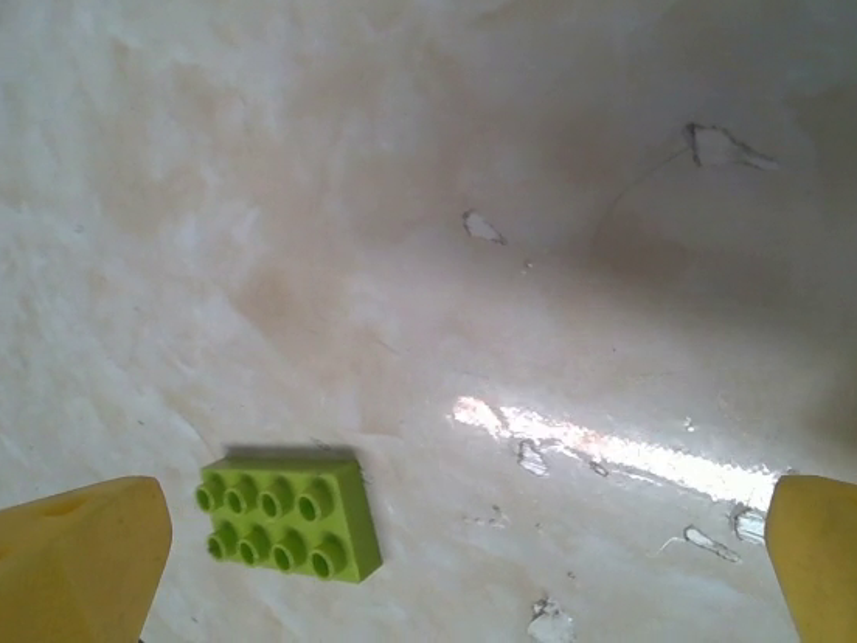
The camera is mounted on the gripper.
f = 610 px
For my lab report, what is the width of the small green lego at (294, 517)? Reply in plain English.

I'd put it at 3.2 cm.

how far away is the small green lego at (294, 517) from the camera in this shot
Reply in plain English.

It's roughly 17.5 cm from the lens.

